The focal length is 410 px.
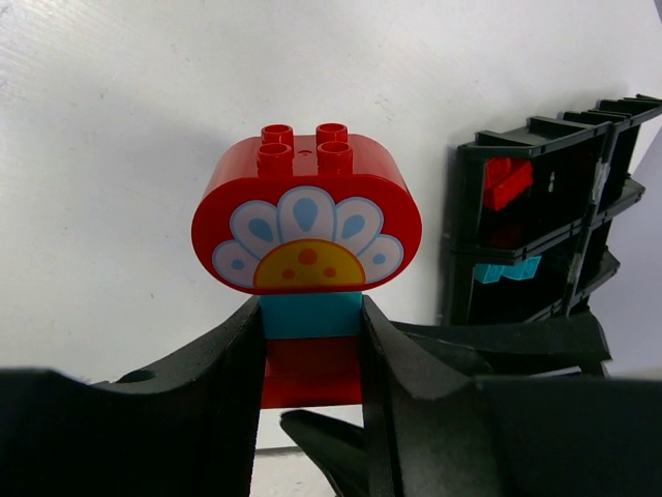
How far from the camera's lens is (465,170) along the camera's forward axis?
1.335 ft

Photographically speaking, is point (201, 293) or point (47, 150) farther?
point (201, 293)

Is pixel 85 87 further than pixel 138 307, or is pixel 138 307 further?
pixel 138 307

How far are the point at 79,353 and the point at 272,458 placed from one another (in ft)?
0.859

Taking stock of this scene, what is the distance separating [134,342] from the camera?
12.79 inches

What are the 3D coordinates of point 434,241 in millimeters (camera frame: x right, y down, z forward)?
(124, -11, 476)

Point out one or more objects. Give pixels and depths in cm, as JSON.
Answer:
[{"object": "cyan brick", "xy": [310, 314], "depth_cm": 13.1}, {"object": "red flower brick", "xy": [306, 223], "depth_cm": 10.7}, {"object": "loose red brick", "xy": [507, 184], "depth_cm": 46.6}]

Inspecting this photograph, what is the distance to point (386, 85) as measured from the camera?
1.164 feet

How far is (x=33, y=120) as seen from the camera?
23.5cm

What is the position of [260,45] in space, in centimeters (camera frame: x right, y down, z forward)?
(-4.9, -14.6, 28.5)

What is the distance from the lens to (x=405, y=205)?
0.107 meters

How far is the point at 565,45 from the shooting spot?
461 mm

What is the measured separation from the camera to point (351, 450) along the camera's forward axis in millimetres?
150

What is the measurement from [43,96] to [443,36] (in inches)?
12.56

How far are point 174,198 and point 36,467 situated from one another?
282 mm

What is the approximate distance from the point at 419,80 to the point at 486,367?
286 millimetres

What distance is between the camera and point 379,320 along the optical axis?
0.115 meters

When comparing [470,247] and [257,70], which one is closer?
[257,70]
